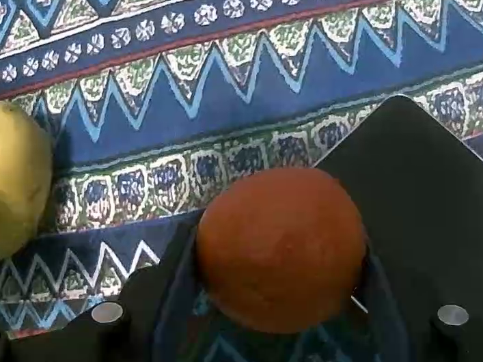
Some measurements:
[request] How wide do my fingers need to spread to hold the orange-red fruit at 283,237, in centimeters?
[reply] About 4 centimeters.
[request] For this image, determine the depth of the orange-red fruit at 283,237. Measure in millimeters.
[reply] Close to 96 millimeters.
